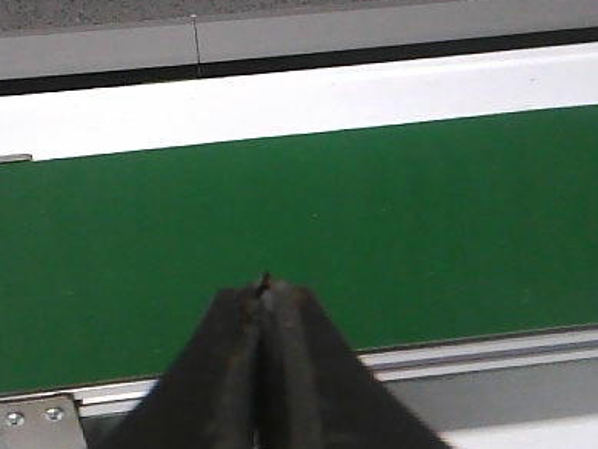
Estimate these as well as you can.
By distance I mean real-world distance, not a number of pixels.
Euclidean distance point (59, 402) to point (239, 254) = 10.4 cm
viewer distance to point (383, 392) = 8.5 cm
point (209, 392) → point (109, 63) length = 52.8 cm
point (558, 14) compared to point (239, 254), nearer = point (239, 254)
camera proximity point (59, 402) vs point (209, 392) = point (209, 392)
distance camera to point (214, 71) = 59.1 cm
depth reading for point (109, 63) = 57.3 cm
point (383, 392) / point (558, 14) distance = 58.1 cm
